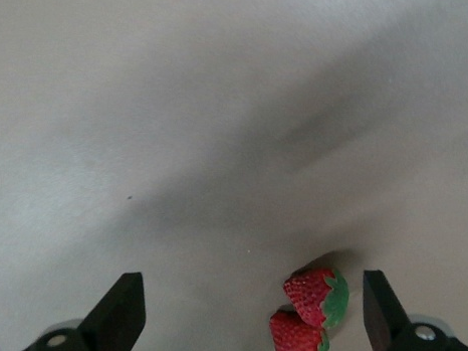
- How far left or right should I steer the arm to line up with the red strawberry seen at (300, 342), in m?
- 0.023 meters right
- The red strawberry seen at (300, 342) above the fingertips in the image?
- No
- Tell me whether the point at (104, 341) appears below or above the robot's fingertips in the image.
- Below
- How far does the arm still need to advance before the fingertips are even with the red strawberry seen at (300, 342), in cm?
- About 5.1 centimeters
